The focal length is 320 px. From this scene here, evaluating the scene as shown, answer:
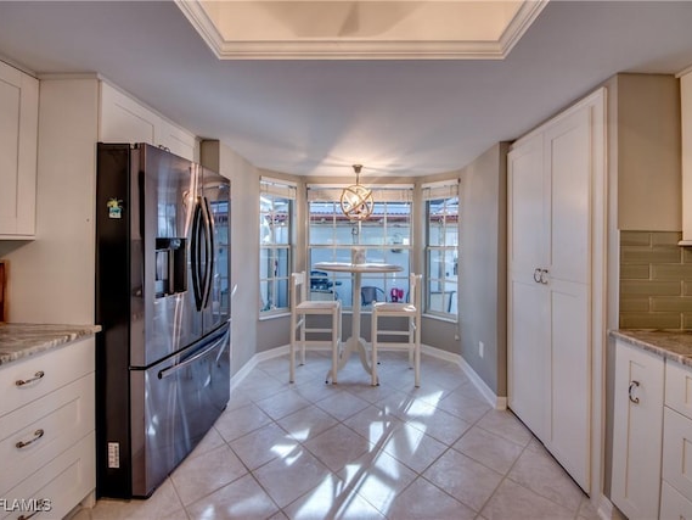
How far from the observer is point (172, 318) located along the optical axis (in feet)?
5.91

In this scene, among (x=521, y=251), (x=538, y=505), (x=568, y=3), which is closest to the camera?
(x=568, y=3)

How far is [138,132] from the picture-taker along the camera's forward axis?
6.40 feet

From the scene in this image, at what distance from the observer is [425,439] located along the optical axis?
2176 mm

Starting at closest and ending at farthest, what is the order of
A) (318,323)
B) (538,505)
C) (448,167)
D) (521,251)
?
(538,505) < (521,251) < (448,167) < (318,323)

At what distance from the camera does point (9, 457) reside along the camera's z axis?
4.11 feet

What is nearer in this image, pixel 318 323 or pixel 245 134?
pixel 245 134

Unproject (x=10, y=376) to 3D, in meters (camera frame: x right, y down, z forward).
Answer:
(-1.27, 0.44, 1.26)

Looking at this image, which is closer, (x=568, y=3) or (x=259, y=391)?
(x=568, y=3)

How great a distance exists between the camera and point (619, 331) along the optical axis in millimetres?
1489

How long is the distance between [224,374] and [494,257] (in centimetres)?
234

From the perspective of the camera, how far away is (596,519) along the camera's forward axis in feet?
5.00

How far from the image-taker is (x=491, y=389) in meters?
2.68

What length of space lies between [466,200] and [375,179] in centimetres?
114

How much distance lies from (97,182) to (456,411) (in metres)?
2.82

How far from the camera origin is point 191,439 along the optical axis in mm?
2013

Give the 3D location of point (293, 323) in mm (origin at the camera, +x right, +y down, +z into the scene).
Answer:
(-501, 613, 3128)

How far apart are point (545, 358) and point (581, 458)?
0.55m

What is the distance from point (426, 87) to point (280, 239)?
266cm

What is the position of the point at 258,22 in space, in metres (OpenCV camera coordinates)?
(-0.39, -1.07, 1.47)

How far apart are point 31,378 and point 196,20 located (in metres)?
1.57

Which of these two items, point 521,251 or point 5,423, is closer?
point 5,423

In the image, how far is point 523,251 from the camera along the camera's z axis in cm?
229
